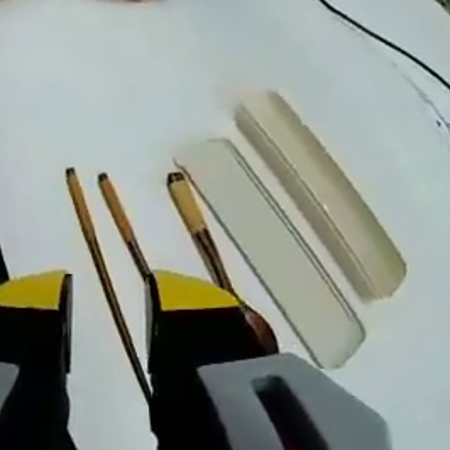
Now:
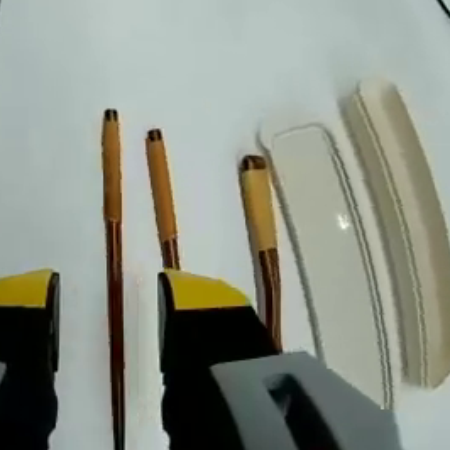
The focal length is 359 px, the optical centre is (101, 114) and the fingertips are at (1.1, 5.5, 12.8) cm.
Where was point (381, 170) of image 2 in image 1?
[276, 156]
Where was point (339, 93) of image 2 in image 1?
[232, 111]
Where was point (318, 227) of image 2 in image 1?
[236, 207]
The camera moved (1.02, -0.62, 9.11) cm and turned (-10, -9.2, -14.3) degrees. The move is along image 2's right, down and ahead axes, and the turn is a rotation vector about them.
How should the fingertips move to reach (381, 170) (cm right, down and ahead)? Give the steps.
In image 1: (276, 156)
Lens distortion: too large to triangulate
Depth by eye ≈ 18.5 cm
Right of the camera ≈ 18.9 cm
Down from the camera ≈ 3.7 cm
Offset = (right, down, depth) - fingertips = (18.9, 3.7, 18.5) - (1.1, 5.5, 12.8) = (17.8, -1.8, 5.7) cm
Is that point where the fingertips would close? no
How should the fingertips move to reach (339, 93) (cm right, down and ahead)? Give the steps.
In image 1: (232, 111)
Lens distortion: too large to triangulate
Depth by eye ≈ 22.4 cm
Right of the camera ≈ 17.7 cm
Down from the camera ≈ -1.5 cm
Offset = (right, down, depth) - fingertips = (17.7, -1.5, 22.4) - (1.1, 5.5, 12.8) = (16.6, -7.0, 9.6) cm
Is that point where the fingertips would close? no
